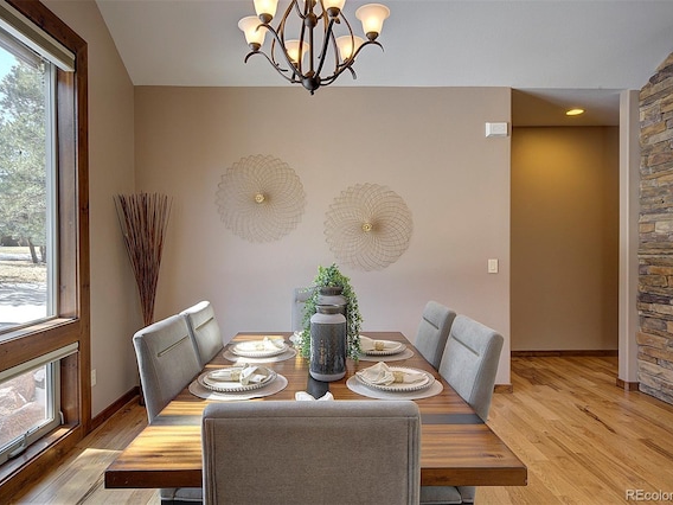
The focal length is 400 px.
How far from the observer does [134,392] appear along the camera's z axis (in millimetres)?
3168

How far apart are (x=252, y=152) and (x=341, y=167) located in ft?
2.46

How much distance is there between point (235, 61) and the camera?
308 centimetres

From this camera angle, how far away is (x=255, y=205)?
3.29 meters

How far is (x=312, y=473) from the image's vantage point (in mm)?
768

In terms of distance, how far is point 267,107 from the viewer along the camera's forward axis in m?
3.30

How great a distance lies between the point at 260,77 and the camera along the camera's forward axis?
3.20 m

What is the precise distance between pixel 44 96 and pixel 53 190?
552 millimetres

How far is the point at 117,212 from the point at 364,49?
223 centimetres

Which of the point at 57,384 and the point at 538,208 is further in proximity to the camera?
the point at 538,208

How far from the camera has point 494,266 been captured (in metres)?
3.39

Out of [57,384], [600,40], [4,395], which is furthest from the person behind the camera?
[600,40]

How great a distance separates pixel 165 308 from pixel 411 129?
253 cm

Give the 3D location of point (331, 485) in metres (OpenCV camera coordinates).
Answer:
(-0.01, 0.45, 0.78)

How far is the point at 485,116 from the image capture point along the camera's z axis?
335cm

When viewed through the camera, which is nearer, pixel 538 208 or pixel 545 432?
pixel 545 432

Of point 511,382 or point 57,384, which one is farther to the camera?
point 511,382

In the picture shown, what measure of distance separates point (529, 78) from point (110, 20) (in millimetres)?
3203

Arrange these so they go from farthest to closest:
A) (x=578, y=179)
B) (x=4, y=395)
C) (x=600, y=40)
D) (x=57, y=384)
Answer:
(x=578, y=179) → (x=600, y=40) → (x=57, y=384) → (x=4, y=395)

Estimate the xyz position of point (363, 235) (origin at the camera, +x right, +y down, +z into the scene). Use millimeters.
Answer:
(218, -142, 3328)

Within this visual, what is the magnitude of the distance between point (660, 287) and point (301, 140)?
306cm

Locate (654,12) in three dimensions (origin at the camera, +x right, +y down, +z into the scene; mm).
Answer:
(2238, -1691, 2895)

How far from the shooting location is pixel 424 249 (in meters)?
3.37
